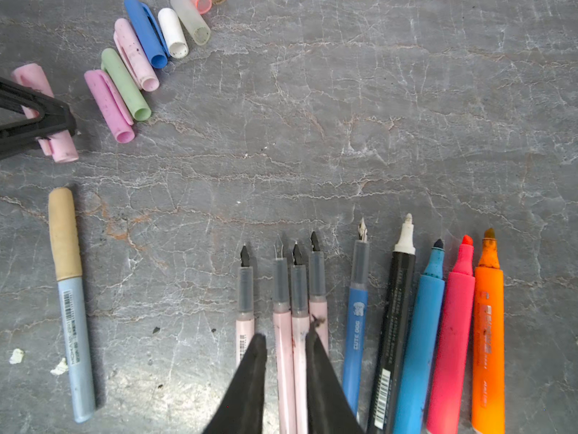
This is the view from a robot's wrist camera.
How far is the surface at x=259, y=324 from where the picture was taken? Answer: Its depth is about 0.167 meters.
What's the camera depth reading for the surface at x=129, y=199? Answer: Roughly 0.176 meters from the viewpoint.
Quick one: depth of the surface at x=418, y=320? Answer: About 0.160 meters from the camera.
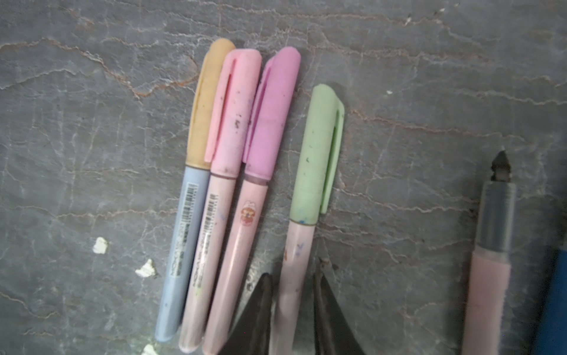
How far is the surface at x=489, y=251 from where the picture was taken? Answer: Its depth is about 0.084 meters.
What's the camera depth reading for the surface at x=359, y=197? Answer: Roughly 0.097 meters from the viewpoint.
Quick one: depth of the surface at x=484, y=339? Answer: About 0.081 meters from the camera.
